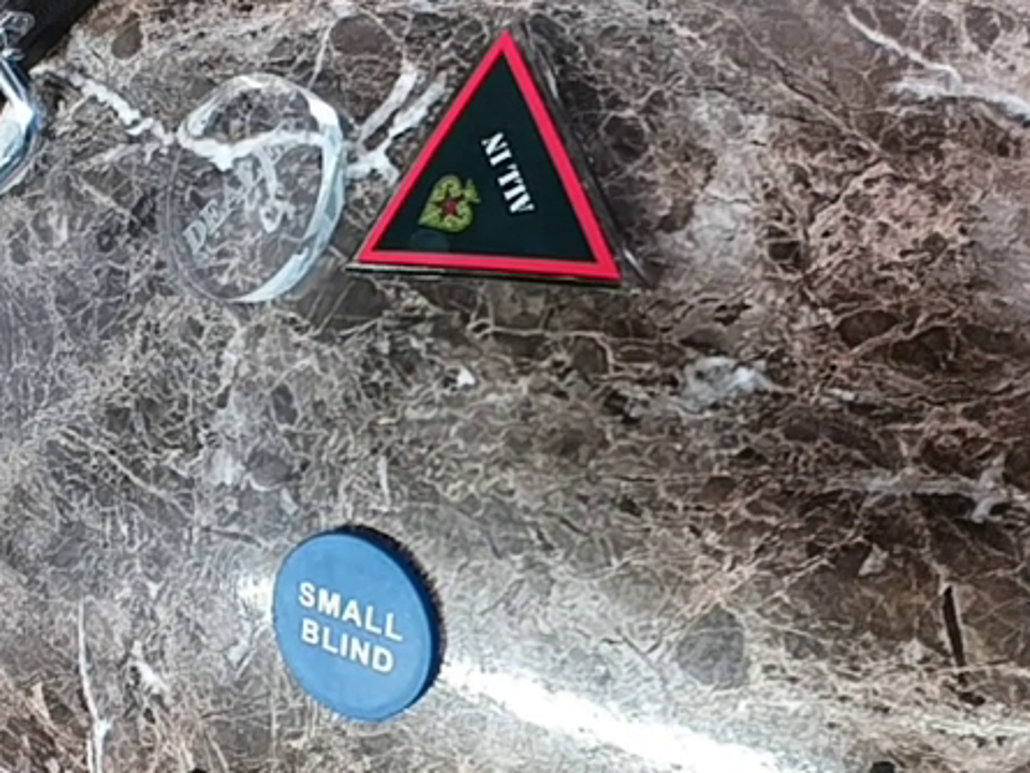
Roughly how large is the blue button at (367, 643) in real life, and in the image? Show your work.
Physical size ≈ 4.8 cm
Edges: (314, 537), (401, 711)
Size in the image = √((401 − 314)² + (711 − 537)²) = 195 px
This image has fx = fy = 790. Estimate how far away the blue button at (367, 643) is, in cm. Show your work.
Depth = focal length × physical size / size in the image = 790 × 4.8 / 195 = 19.4 cm
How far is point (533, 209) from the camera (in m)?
0.154
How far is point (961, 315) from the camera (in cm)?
13.4
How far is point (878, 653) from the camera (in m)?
0.143
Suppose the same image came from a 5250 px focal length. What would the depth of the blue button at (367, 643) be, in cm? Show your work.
Depth = focal length × physical size / size in the image = 5250 × 4.8 / 195 = 129.2 cm
